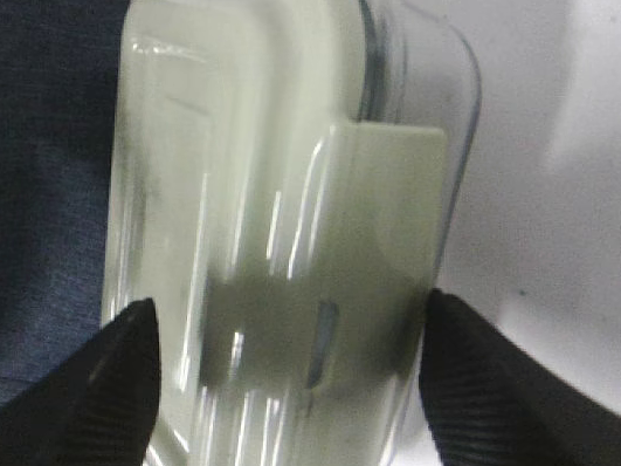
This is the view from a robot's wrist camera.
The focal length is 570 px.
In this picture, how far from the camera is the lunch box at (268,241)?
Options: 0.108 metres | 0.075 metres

0.108 metres

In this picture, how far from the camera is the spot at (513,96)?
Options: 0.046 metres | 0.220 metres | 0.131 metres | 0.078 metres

0.131 metres

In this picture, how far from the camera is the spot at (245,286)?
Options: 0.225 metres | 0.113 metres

0.113 metres

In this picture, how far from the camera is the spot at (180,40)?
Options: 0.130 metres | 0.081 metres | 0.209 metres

0.130 metres

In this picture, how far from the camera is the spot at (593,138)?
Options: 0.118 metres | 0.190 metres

0.118 metres

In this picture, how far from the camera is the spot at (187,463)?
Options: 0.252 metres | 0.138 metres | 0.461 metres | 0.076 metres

0.138 metres

